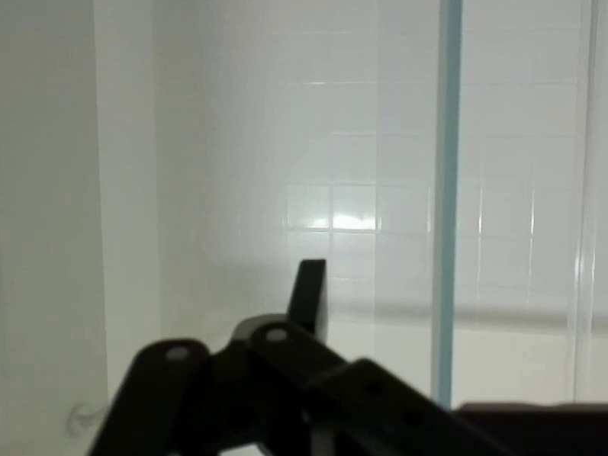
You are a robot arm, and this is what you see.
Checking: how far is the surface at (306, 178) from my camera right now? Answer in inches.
Close to 50.4in.
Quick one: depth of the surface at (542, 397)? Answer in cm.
Maybe 119.3cm.
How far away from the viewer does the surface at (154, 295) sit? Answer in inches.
Depth: 53.4in.
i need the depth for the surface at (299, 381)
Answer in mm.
Approximately 102mm.
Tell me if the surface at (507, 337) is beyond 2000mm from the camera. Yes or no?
No.
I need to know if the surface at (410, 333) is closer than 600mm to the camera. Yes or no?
No.
